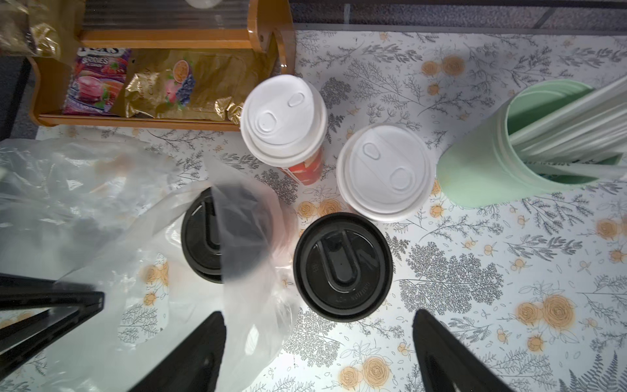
> What's the along-axis gap between the gripper tips and the black lid seen at <343, 256>?
Approximately 3.3 inches.
> In the photo, does the white-lidded cup seen at <386, 162> appear to the left of the hand?
no
> In this picture, the black lid seen at <343, 256> is left of the gripper or right?
From what I can see, right.
> The white-lidded cup seen at <386, 162> is how far from the camera?
About 7.8 inches.
> gripper cam: up or down to line up with the white-lidded cup seen at <386, 162>?
Up, in the camera frame.
